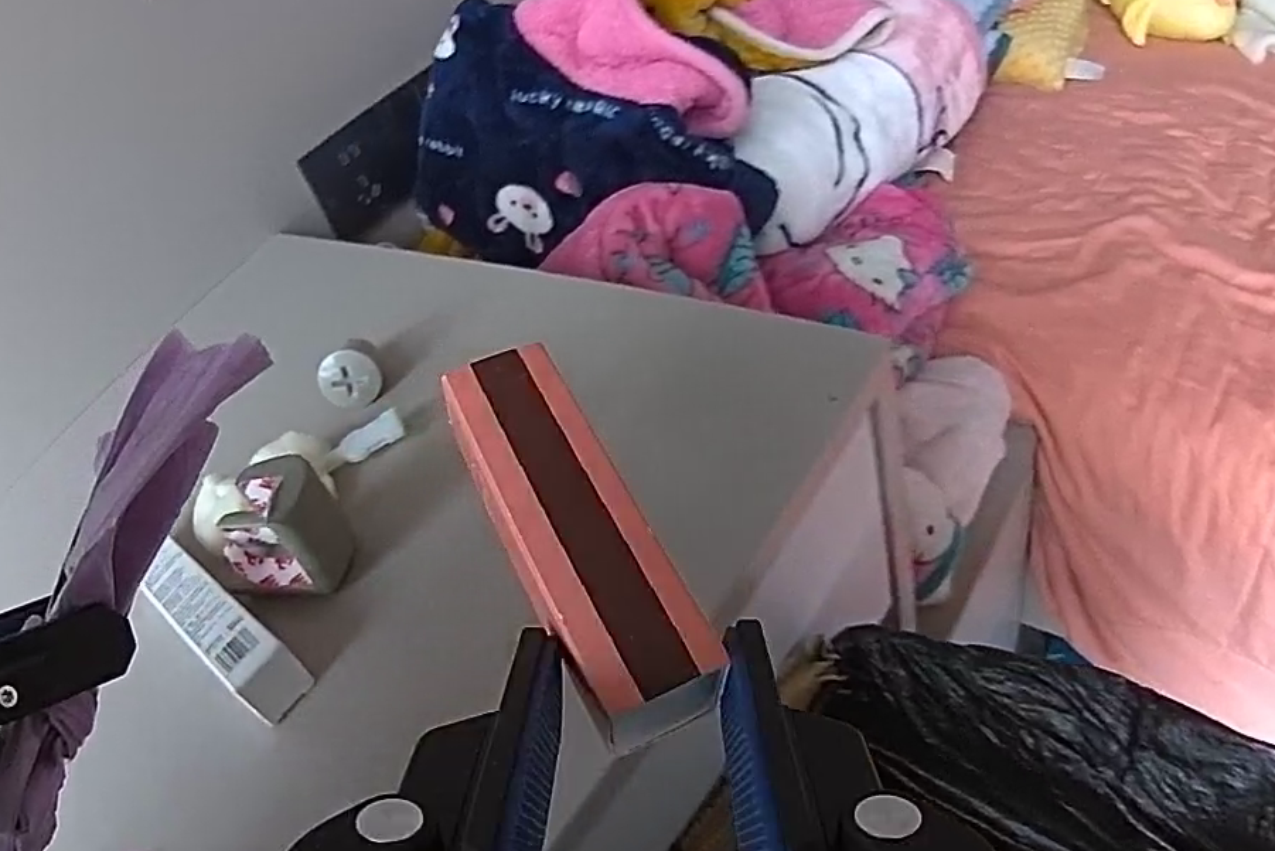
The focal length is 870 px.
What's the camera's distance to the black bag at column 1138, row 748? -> The distance from the camera to the black bag at column 1138, row 748 is 0.291 m.
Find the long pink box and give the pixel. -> column 586, row 535
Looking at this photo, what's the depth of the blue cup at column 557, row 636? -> I can't find the blue cup in this picture.
